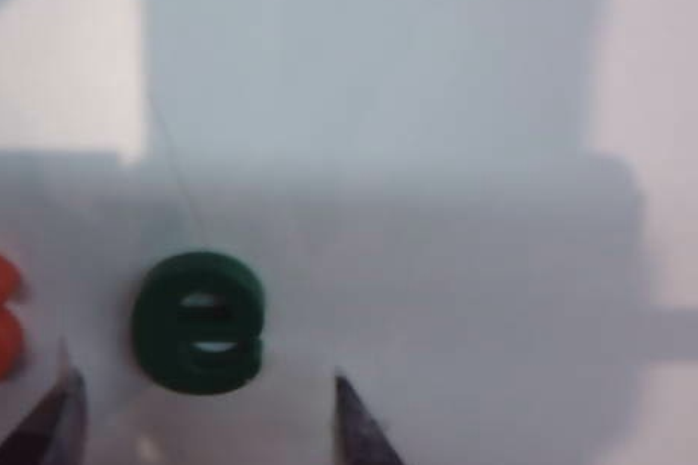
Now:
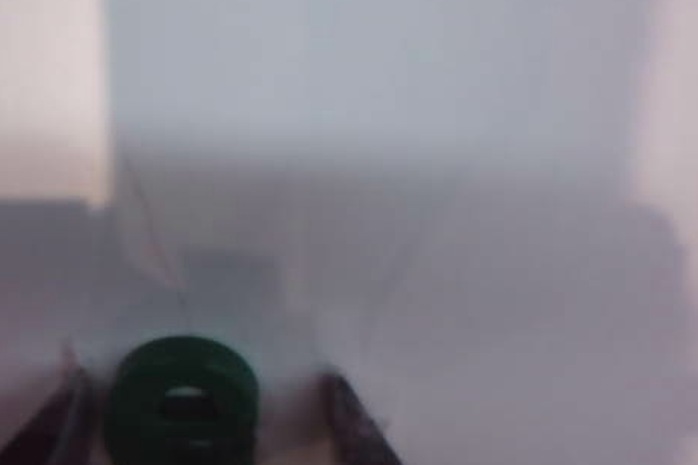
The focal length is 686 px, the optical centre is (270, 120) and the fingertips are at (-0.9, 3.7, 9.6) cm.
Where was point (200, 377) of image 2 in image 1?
[213, 282]
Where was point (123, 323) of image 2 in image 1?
[149, 244]
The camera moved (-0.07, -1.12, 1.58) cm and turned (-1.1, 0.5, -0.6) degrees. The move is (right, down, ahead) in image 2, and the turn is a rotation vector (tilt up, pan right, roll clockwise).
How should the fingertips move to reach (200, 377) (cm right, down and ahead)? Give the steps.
Match in image 1: (213, 282)
Lens distortion: small
With the camera's turn undone = (213, 282) rotated by (1.1, -0.5, 0.6) degrees = (206, 268)
Disparity in y = 268 - 377 = -109 px
Pixels from centre = 268 - 120 = 148 px
Depth = (focal length * move down - pixels from centre * move ahead) / disparity = (686 * (-1.12) - 148 * 1.58) / (-109) = (-768.32 - 233.84) / (-109) = -1002.16 / (-109) = 9.2 cm
Right of the camera = (x - centre x) * depth / focal length = (200 - 270) * 9.2 / 686 = -0.9 cm
Down from the camera = (y - centre y) * depth / focal length = (377 - 120) * 9.2 / 686 = 3.4 cm
From the fingertips = (right, down, depth) - fingertips = (-0.9, 3.4, 9.2) - (-0.9, 3.7, 9.6) = (0.0, -0.3, -0.4) cm
Between the fingers? yes
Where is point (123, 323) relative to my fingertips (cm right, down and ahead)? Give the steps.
Match in image 1: (149, 244)
Lens distortion: small
With the camera's turn undone = (149, 244) rotated by (1.1, -0.5, 0.6) degrees = (142, 229)
Disparity in y = 229 - 323 = -94 px
Pixels from centre = 229 - 120 = 109 px
Depth = (focal length * move down - pixels from centre * move ahead) / disparity = (686 * (-1.12) - 109 * 1.58) / (-94) = (-768.32 - 172.22) / (-94) = -940.54 / (-94) = 10.0 cm
Right of the camera = (x - centre x) * depth / focal length = (123 - 270) * 10.0 / 686 = -2.1 cm
Down from the camera = (y - centre y) * depth / focal length = (323 - 120) * 10.0 / 686 = 3.0 cm
From the fingertips = (right, down, depth) - fingertips = (-2.1, 3.0, 10.0) - (-0.9, 3.7, 9.6) = (-1.2, -0.7, 0.4) cm
Between the fingers? maybe
